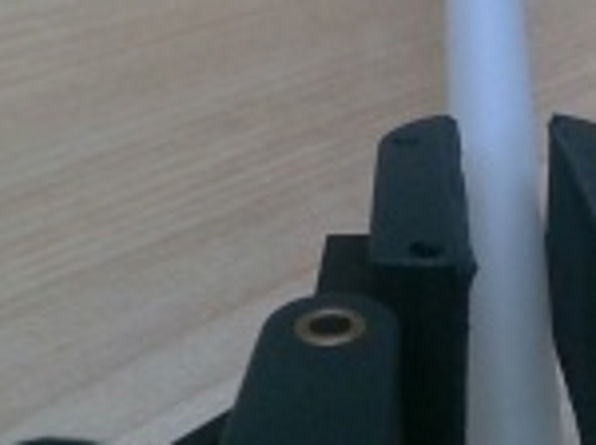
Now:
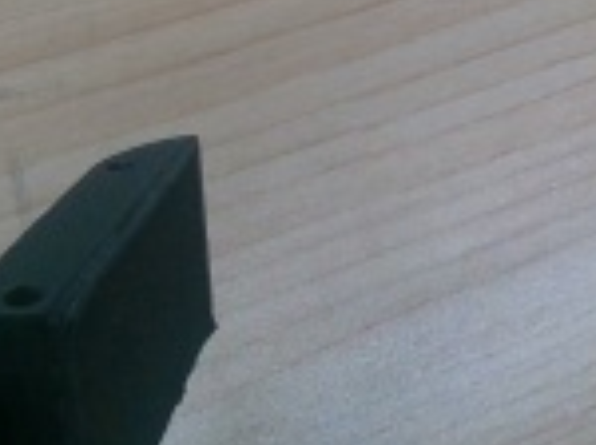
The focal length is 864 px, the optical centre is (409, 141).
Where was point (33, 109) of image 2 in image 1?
out of view
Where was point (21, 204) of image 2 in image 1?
out of view
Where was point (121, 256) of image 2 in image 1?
on the gripper
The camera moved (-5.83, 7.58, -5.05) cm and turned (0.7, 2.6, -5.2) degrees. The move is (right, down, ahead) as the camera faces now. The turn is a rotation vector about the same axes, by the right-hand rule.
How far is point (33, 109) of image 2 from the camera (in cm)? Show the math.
Match in image 1: out of view, so can't triangulate
Estimated depth ≈ 16.1 cm
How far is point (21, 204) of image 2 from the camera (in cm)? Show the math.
Match in image 1: out of view, so can't triangulate
Estimated depth ≈ 15.2 cm
